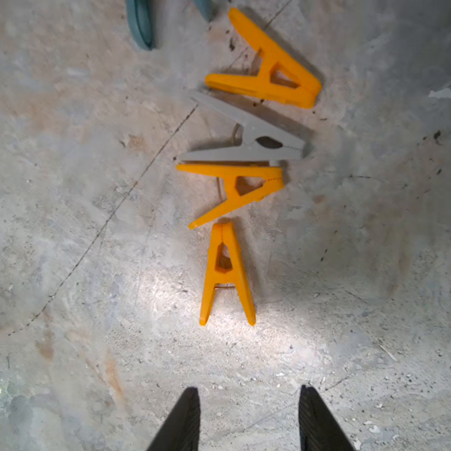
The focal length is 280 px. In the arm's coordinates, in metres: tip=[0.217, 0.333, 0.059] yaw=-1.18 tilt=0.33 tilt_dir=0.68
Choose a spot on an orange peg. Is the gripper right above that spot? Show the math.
Orange peg: pixel (257, 85)
Spot straight below the gripper: (252, 331)
Offset right in the picture ≈ 0.001 m
Offset up in the picture ≈ 0.111 m
Picture right, in the arm's axes = (cos(yaw), sin(yaw)) = (cos(-1.18), sin(-1.18)) = (0.381, -0.925)
Picture up, in the arm's axes = (-sin(yaw), cos(yaw)) = (0.925, 0.381)
Move = offset right · picture right + offset up · picture up = 0.001 · (0.381, -0.925) + 0.111 · (0.925, 0.381) = (0.103, 0.041) m
Target = tip + move = (0.217, 0.333) + (0.103, 0.041) = (0.320, 0.374) m
Distance to move = √(0.103² + 0.041²) = 0.111 m
Lined up (within 0.02 m)? 0.111 ≥ 0.02, so no
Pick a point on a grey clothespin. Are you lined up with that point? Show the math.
Grey clothespin: pixel (268, 143)
Spot straight below the gripper: (252, 331)
Offset right in the picture ≈ 0.006 m
Offset up in the picture ≈ 0.089 m
Picture right, in the arm's axes = (cos(yaw), sin(yaw)) = (cos(-1.18), sin(-1.18)) = (0.381, -0.925)
Picture up, in the arm's axes = (-sin(yaw), cos(yaw)) = (0.925, 0.381)
Move = offset right · picture right + offset up · picture up = 0.006 · (0.381, -0.925) + 0.089 · (0.925, 0.381) = (0.085, 0.028) m
Target = tip + move = (0.217, 0.333) + (0.085, 0.028) = (0.302, 0.361) m
Distance to move = √(0.085² + 0.028²) = 0.089 m
Lined up (within 0.02 m)? 0.089 ≥ 0.02, so no
